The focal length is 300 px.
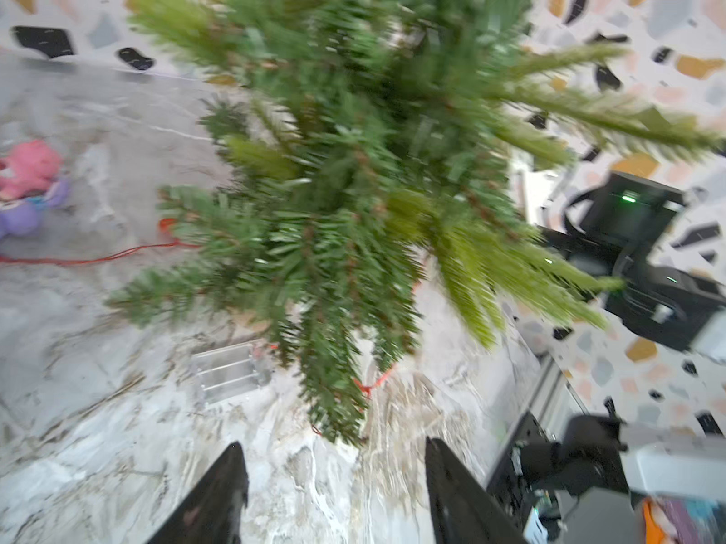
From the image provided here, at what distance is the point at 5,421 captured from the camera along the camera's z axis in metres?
0.203

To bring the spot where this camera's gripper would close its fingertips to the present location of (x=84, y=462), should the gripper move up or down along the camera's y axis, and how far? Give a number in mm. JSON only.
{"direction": "down", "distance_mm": 86}

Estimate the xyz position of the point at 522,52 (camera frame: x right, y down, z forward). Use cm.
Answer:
(7.5, -9.8, 15.7)

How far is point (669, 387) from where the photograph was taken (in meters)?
0.636

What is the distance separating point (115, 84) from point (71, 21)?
70mm

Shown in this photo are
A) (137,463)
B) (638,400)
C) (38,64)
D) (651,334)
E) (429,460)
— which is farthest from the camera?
(638,400)

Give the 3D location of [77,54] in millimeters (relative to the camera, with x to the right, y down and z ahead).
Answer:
(-384, -274, 389)

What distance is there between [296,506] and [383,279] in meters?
0.259

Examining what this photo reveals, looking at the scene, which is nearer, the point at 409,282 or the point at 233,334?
the point at 409,282

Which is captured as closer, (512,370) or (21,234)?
(21,234)

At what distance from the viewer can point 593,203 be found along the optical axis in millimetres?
349

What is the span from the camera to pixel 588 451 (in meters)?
0.417

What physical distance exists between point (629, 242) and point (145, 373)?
48.9 centimetres

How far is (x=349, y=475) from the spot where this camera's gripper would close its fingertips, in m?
0.292

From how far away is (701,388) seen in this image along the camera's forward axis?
61.1 centimetres

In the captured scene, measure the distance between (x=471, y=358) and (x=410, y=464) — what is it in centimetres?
23.6

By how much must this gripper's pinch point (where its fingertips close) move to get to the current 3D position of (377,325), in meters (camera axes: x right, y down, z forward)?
(0.016, -0.024, 0.086)

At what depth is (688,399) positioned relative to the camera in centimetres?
62.3

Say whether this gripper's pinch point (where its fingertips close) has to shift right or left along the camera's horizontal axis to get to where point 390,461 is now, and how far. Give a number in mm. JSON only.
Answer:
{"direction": "right", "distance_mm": 41}

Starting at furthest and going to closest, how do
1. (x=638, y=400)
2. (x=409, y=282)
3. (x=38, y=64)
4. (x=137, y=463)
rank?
(x=638, y=400)
(x=38, y=64)
(x=137, y=463)
(x=409, y=282)

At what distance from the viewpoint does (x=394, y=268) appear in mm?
170

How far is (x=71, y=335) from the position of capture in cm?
24.7

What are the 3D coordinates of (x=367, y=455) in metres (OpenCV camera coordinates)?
(0.004, 0.206, 0.361)

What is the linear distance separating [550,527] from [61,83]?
2.907 ft

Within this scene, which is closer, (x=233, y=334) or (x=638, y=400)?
(x=233, y=334)

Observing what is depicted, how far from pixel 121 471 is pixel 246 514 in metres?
0.112

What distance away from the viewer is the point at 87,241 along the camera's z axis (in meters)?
0.289
